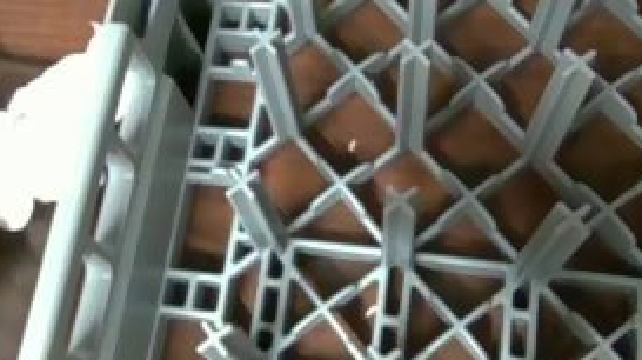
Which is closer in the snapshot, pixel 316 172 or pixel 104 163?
pixel 104 163

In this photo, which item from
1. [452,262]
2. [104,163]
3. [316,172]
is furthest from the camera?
[316,172]

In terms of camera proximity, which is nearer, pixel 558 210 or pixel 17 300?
pixel 558 210

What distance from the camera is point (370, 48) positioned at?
1.197ft

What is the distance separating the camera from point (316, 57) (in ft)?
1.19

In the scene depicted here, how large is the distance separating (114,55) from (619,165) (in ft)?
0.70

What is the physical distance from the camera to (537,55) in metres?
0.35

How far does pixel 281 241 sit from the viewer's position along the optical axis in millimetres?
316

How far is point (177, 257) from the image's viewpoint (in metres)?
0.33

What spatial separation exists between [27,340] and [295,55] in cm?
19.0

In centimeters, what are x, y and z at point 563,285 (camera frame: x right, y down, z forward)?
(9.6, 4.3, 31.4)

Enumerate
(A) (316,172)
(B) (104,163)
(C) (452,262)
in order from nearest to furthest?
(B) (104,163) → (C) (452,262) → (A) (316,172)

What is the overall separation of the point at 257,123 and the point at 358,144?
47 mm

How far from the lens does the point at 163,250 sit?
0.32 m

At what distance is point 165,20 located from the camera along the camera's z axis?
1.016ft

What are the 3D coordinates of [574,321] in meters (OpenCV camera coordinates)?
(0.097, 0.054, 0.302)

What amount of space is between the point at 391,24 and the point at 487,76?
0.06 m

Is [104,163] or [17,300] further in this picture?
[17,300]

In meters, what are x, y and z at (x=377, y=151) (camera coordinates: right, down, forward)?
(0.025, -0.013, 0.346)

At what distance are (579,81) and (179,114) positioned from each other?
0.16 metres

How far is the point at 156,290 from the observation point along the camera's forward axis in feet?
1.02

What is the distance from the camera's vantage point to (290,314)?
316 mm

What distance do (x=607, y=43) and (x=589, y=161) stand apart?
0.187 ft
